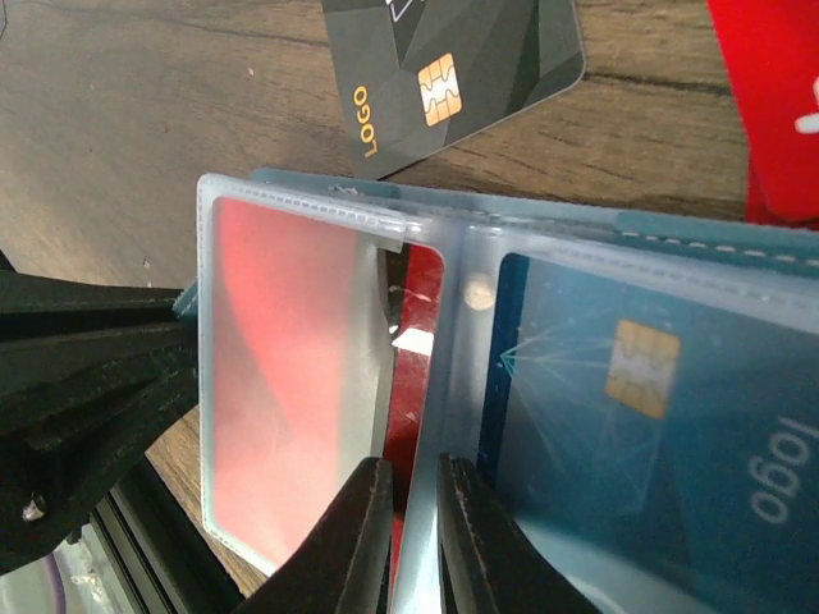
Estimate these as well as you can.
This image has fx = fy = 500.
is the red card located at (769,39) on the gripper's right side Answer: yes
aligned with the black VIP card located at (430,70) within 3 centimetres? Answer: no
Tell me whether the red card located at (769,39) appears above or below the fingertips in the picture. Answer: above
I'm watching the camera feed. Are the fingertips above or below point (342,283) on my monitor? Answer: below
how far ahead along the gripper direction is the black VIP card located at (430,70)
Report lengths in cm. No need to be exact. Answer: 3
